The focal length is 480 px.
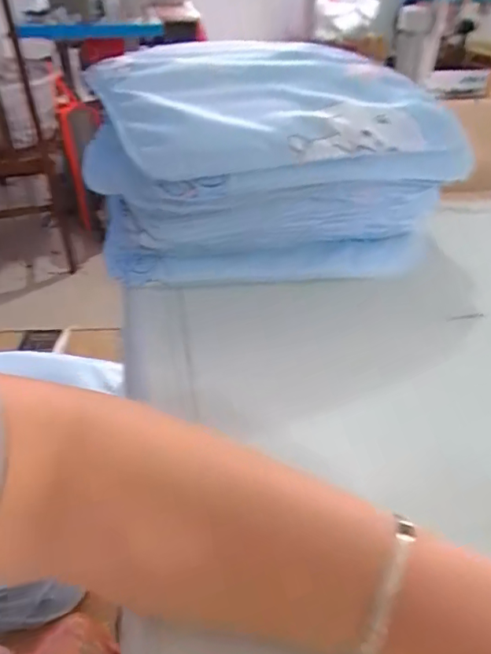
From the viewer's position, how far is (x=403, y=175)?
44.2 cm

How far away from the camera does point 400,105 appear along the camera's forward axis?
18.95 inches

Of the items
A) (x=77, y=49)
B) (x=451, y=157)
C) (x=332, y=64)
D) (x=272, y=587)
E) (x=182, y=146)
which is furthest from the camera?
(x=77, y=49)

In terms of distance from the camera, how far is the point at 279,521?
20.7 cm

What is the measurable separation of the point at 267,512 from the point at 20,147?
174.8 centimetres

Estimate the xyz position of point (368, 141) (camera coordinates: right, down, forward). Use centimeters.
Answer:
(10.7, -16.2, 42.3)

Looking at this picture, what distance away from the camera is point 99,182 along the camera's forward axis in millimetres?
470

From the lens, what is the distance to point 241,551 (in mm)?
201

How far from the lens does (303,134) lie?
41.1 cm

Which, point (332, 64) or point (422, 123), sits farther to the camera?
point (332, 64)

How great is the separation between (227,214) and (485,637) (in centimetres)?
35.5

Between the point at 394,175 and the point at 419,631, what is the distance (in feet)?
1.189

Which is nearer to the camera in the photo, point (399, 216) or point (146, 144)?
point (146, 144)

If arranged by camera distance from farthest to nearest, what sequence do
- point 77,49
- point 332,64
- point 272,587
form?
1. point 77,49
2. point 332,64
3. point 272,587

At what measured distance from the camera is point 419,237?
20.14 inches

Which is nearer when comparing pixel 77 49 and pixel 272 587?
pixel 272 587

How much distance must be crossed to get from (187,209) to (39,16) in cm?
184.7

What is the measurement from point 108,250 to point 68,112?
4.686 feet

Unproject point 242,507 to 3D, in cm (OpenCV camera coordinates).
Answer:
(-0.1, 7.8, 20.9)

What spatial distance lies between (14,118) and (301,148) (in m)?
1.493

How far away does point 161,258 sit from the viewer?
470 millimetres

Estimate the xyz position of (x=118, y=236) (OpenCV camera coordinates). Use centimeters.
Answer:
(-13.0, -9.2, 49.6)

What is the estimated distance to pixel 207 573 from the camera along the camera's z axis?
0.199m
